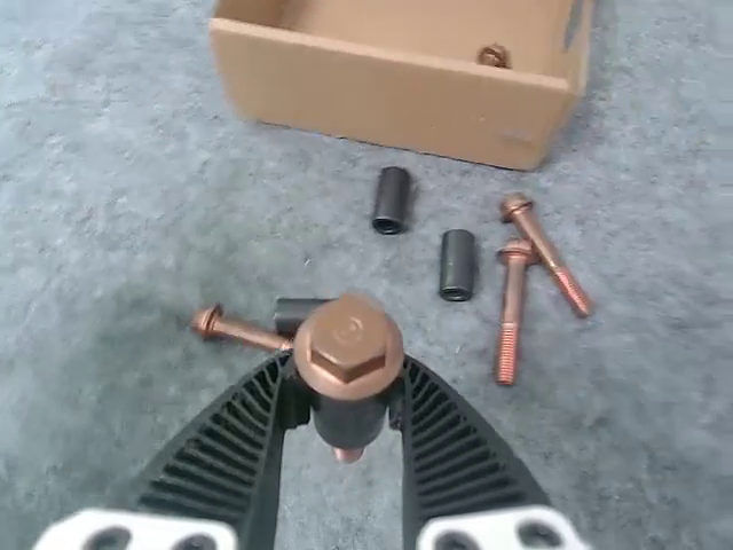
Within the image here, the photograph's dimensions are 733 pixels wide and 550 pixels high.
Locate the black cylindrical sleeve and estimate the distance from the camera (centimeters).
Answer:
(341, 423), 12.0 centimeters

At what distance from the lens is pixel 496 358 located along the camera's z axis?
0.840 feet

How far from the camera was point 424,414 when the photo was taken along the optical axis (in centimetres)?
10.7

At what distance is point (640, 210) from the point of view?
29.5cm

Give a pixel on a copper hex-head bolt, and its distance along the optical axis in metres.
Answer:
(346, 339), 0.111 metres

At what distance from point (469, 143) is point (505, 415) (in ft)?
0.486

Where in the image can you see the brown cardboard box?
[389, 96]

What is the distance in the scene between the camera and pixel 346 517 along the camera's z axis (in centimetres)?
23.2

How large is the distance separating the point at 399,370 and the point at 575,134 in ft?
0.848

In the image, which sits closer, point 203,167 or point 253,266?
point 253,266

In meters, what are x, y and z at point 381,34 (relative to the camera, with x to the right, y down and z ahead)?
(0.003, -0.162, 0.350)

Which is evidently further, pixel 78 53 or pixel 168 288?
pixel 78 53

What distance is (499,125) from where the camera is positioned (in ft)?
0.897

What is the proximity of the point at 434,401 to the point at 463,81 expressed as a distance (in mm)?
188

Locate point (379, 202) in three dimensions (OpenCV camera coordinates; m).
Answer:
(0.001, -0.040, 0.282)

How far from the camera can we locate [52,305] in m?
0.272

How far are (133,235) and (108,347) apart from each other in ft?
0.210

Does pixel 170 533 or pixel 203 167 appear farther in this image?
pixel 203 167

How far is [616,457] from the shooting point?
0.241 meters

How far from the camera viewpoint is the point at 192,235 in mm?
288
